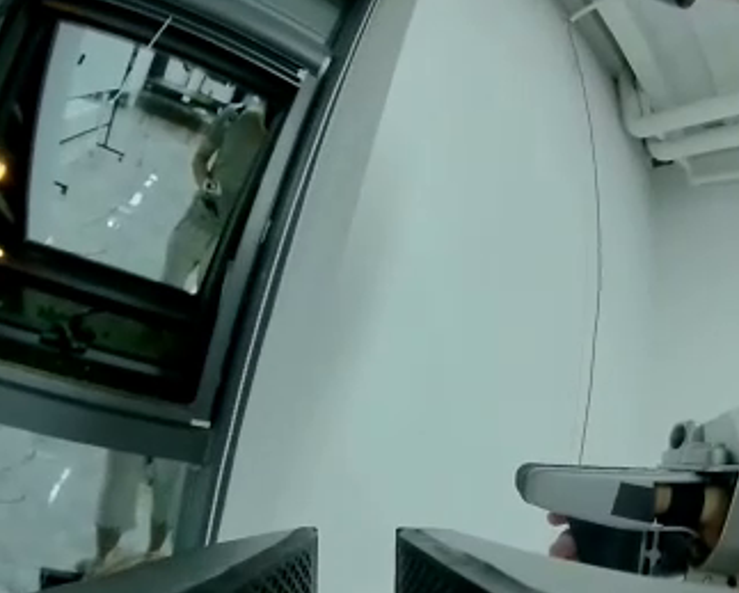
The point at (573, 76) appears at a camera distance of 99.8 cm.
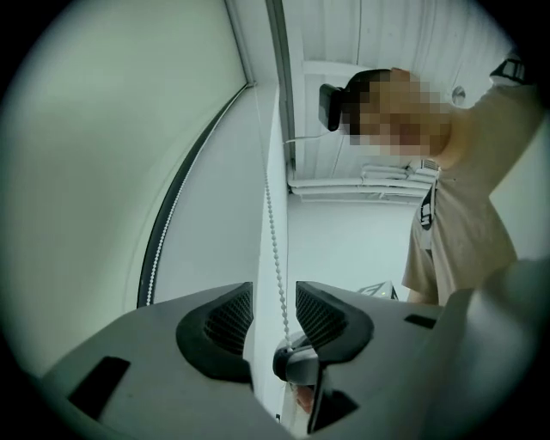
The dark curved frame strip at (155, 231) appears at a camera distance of 22.8 cm.
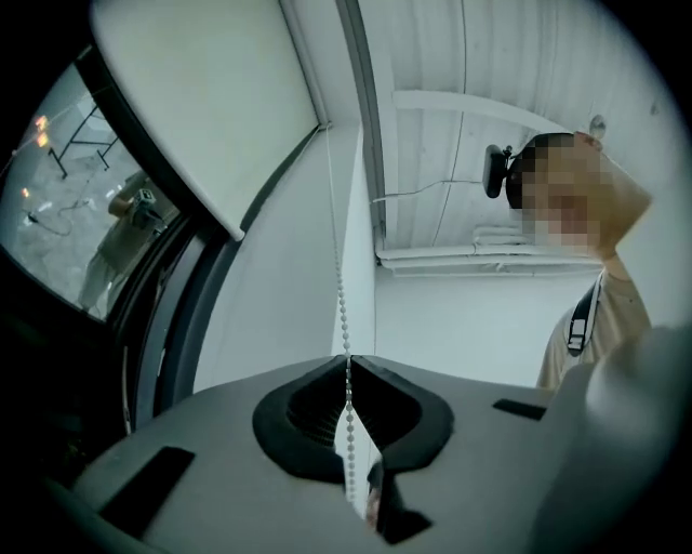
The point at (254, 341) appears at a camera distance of 20.5 cm.
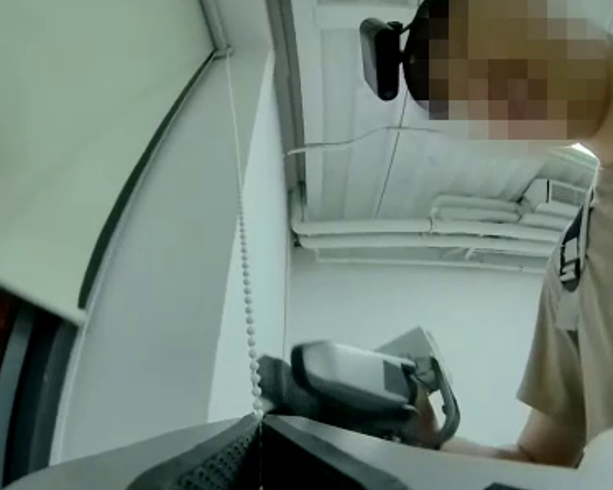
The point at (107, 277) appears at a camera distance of 31.7 cm.
